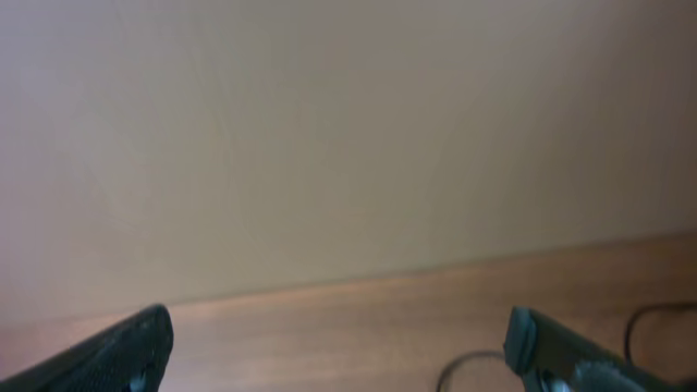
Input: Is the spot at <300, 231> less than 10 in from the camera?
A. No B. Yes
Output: A
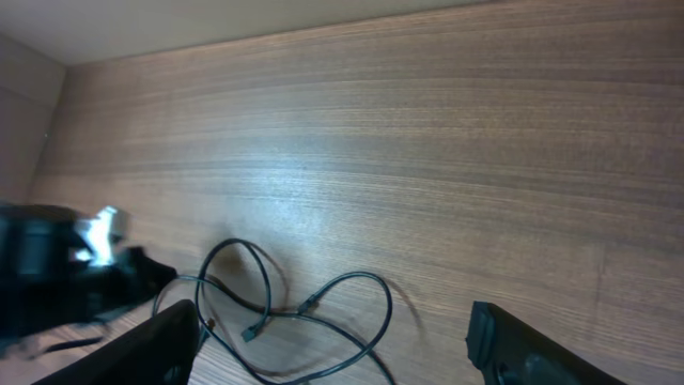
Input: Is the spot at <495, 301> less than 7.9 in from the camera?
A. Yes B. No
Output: B
